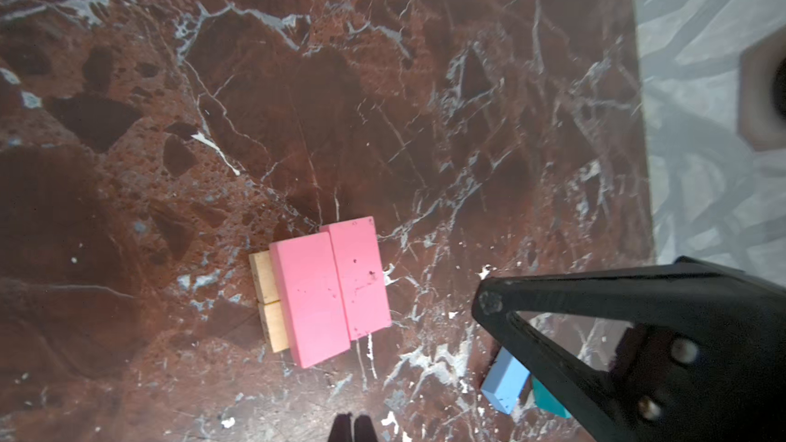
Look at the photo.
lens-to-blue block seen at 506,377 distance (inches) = 10
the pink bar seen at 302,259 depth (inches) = 6
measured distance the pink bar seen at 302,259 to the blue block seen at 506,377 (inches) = 8
